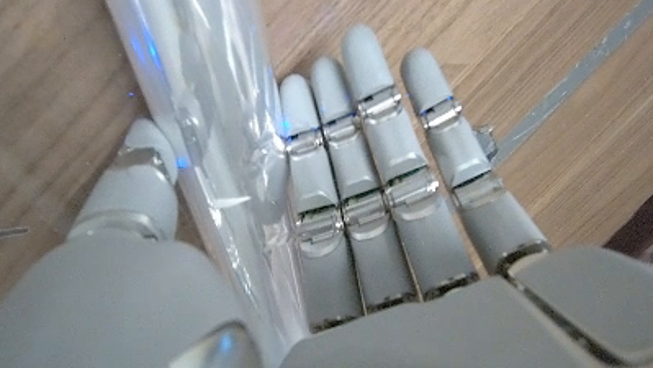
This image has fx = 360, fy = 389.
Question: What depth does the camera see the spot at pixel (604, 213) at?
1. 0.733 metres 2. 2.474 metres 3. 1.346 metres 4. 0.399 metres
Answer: 4.

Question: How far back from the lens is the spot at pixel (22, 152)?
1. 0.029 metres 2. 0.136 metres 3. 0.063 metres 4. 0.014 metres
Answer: 2.

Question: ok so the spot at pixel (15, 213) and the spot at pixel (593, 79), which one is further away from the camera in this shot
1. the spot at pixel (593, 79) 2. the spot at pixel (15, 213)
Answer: 1.

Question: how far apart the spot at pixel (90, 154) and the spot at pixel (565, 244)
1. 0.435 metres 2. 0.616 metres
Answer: 1.

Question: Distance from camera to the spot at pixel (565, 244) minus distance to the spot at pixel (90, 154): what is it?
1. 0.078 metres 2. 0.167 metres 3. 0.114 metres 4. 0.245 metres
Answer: 4.

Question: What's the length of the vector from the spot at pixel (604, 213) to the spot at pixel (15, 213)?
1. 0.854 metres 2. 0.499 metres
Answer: 2.

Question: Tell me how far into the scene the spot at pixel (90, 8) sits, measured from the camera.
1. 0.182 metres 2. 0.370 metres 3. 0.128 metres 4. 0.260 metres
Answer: 3.

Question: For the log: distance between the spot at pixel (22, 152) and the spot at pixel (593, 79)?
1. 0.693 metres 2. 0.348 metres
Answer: 2.

